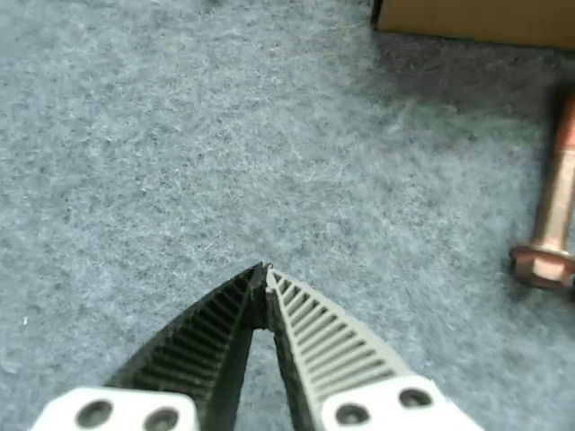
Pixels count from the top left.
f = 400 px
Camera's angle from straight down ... 11 deg
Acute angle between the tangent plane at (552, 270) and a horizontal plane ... 10 deg
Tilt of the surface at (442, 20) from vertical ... 2 deg
